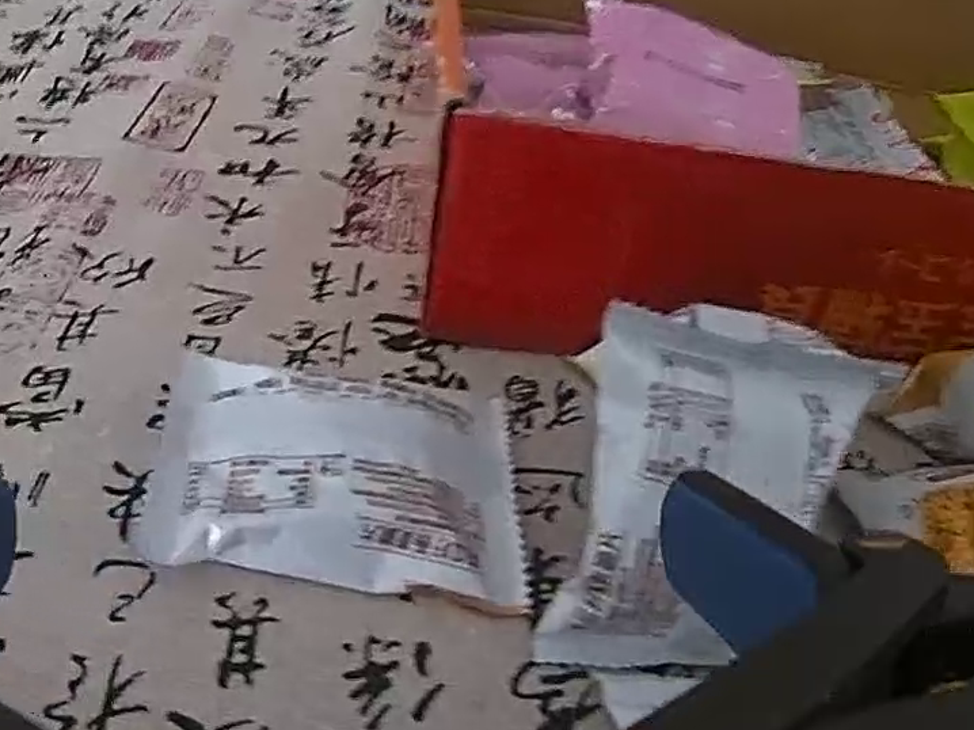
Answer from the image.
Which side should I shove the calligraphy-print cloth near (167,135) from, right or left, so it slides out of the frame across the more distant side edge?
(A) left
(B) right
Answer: (A) left
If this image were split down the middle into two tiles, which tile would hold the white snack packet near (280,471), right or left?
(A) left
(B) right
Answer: (A) left
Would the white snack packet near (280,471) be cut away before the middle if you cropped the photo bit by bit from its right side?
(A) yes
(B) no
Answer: (B) no
